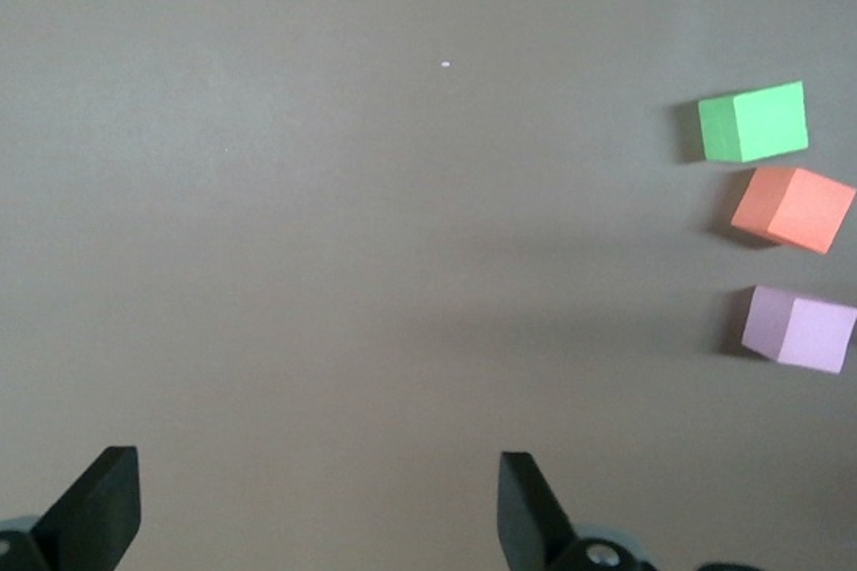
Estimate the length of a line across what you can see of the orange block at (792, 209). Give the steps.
True span ≈ 6.7 cm
Edges: (780, 242), (807, 171)
Span in pixels = √((807 - 780)² + (242 - 171)²) = 76 px
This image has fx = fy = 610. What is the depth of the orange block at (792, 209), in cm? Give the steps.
Distance from the camera = focal length · true span / span in pixels = 610 · 6.7 / 76 = 53.8 cm
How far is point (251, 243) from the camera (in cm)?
63.2
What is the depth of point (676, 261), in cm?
62.2
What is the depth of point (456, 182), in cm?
61.7
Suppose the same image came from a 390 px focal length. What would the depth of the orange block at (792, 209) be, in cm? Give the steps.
Distance from the camera = focal length · true span / span in pixels = 390 · 6.7 / 76 = 34.4 cm
